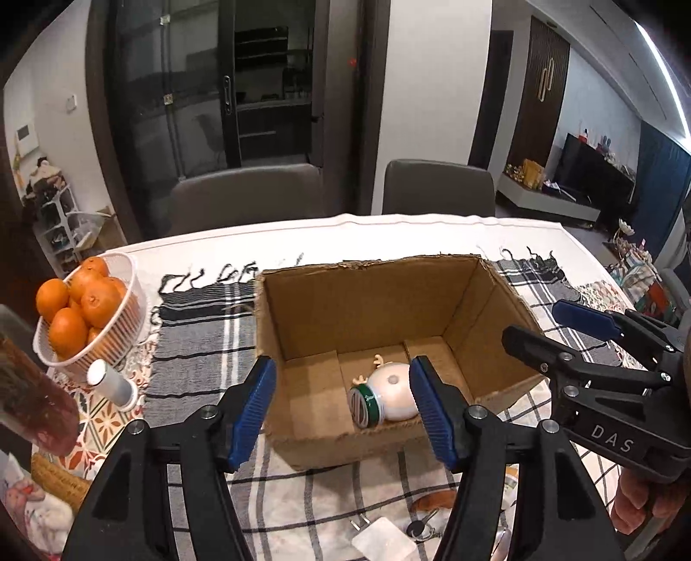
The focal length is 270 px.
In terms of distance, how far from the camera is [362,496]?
21.8 centimetres

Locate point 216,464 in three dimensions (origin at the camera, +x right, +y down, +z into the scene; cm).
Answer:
(-3.6, 4.9, 5.8)

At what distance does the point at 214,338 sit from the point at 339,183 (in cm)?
147.2

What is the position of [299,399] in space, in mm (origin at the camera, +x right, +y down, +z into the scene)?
(-49, 122, 286)

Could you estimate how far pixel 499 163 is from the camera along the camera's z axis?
7.392ft

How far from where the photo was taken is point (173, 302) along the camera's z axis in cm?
38.5

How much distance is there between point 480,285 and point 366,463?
232 mm

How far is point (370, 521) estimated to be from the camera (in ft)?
0.645

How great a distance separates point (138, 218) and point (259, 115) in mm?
1997

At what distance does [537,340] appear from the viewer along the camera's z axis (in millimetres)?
110

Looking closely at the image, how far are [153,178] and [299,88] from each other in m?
2.255

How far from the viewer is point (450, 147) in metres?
1.278

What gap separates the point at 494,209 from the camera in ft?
2.274

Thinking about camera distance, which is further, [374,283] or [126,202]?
[126,202]

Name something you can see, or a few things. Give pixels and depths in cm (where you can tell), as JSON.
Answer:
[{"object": "open cardboard box", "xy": [328, 298], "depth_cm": 25.7}, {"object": "white charger", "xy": [382, 540]}, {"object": "small white cylinder", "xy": [112, 384]}]

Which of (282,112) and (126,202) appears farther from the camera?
(282,112)

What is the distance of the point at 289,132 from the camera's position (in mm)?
2683
